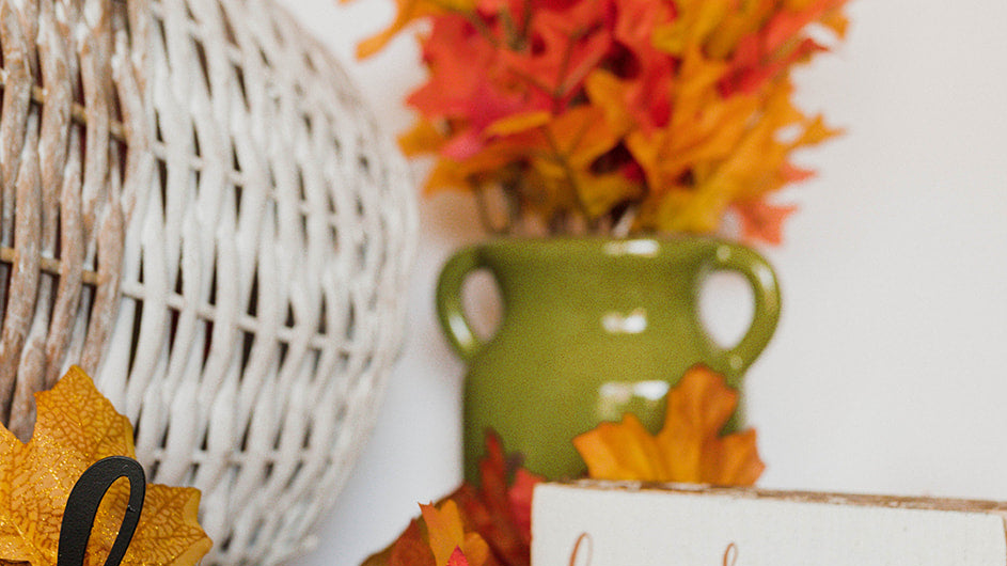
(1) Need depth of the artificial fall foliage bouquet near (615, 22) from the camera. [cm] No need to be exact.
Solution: Approximately 78 centimeters.
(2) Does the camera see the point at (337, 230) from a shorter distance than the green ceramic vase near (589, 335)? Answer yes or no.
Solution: Yes.
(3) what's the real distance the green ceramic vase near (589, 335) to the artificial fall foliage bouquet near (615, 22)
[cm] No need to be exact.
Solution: Approximately 16 centimeters.
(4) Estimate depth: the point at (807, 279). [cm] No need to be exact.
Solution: Approximately 96 centimeters.
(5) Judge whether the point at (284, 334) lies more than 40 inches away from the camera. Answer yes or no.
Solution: No.
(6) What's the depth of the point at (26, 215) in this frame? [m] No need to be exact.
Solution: Approximately 0.55 meters.
